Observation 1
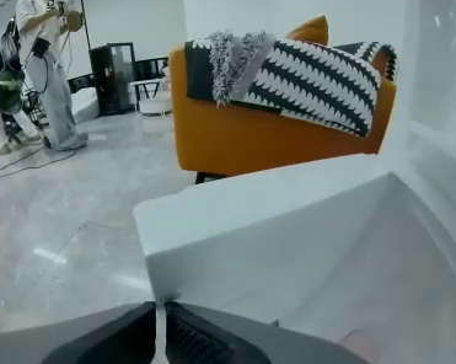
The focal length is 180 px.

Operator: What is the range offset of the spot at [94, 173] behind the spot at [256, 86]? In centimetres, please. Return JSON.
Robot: {"result_cm": 42.5}
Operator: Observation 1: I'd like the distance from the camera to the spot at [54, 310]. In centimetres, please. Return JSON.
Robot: {"result_cm": 26.2}
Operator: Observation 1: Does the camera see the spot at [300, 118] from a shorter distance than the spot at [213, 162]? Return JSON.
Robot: {"result": true}
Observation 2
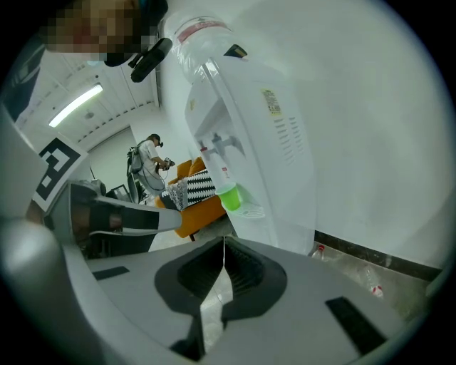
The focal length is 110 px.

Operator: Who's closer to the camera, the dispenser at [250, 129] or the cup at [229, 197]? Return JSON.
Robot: {"result": "dispenser"}
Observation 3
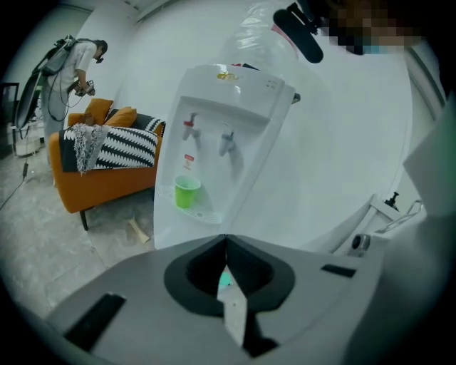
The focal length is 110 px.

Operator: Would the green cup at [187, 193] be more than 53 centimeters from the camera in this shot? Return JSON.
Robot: {"result": false}
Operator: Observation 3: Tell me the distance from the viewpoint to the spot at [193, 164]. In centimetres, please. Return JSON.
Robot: {"result_cm": 31.1}
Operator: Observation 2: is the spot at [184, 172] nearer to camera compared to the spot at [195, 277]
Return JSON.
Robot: {"result": false}
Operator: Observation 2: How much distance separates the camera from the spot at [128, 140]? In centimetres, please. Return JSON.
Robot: {"result_cm": 232.6}
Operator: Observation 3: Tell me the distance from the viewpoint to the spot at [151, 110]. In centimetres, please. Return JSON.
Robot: {"result_cm": 68.7}
